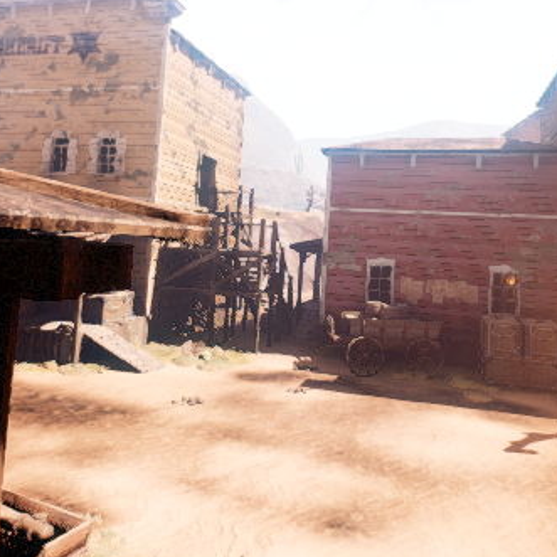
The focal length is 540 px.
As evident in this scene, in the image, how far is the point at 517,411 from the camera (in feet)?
43.9

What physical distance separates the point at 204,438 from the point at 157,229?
904cm

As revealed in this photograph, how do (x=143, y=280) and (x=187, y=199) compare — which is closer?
(x=143, y=280)

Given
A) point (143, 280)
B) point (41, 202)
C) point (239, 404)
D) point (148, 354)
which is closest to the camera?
point (41, 202)

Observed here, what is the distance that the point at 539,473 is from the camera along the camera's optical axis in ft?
32.0

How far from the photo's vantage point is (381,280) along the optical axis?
18981mm

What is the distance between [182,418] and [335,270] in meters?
8.85

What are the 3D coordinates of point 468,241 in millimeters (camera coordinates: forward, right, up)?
(17699, 6323, 1307)

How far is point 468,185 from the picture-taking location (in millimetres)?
17569

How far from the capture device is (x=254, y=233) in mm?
45002

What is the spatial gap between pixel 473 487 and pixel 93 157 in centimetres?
1612

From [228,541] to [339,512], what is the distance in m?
1.69

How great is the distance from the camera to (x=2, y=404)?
93.0 inches

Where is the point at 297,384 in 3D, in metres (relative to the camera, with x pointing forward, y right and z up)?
(14.94, 0.51, -2.71)

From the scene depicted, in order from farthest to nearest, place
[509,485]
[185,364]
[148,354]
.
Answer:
[148,354] > [185,364] > [509,485]

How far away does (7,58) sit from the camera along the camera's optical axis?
2028cm

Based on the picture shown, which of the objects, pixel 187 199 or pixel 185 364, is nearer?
pixel 185 364

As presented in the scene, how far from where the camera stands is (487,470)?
32.2ft

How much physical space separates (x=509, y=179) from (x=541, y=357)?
18.8 ft

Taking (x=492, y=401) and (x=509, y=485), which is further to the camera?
(x=492, y=401)

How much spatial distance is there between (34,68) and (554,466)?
20.8 meters

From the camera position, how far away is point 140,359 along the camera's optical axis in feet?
51.7

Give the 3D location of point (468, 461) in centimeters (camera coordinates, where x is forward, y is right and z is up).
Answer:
(1014, 342, -320)
